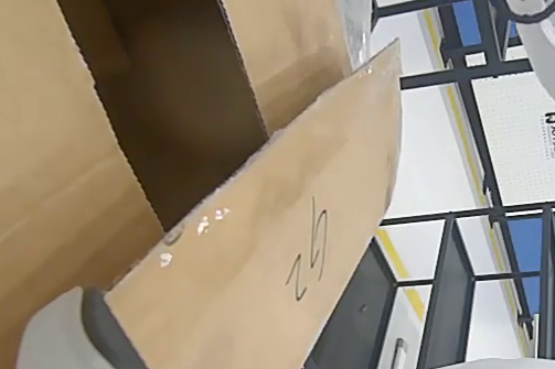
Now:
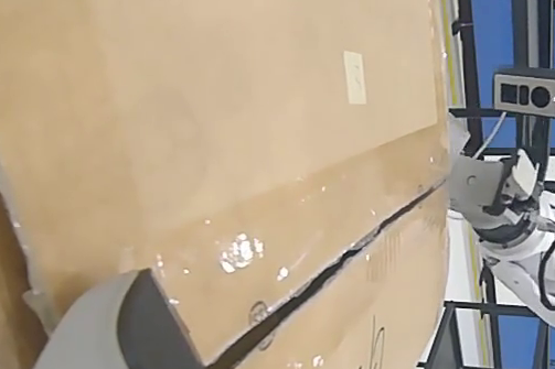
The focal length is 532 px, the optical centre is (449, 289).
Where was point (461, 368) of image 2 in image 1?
[473, 278]
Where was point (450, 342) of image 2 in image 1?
[457, 253]
